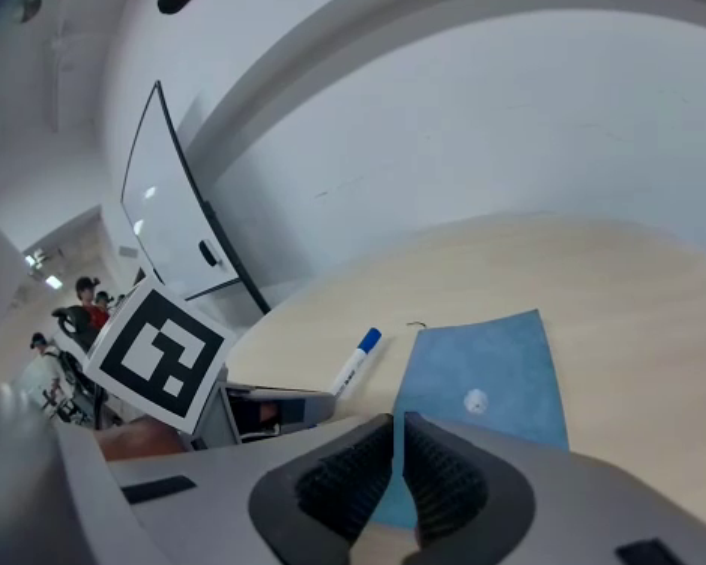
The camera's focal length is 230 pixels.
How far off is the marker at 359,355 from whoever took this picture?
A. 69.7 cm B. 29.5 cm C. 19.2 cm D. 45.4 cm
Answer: B.
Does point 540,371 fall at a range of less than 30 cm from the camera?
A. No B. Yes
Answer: B.
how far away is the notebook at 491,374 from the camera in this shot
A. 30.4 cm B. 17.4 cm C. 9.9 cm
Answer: B.
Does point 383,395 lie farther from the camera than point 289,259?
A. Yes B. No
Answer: B.
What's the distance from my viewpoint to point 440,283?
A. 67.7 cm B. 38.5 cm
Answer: B.
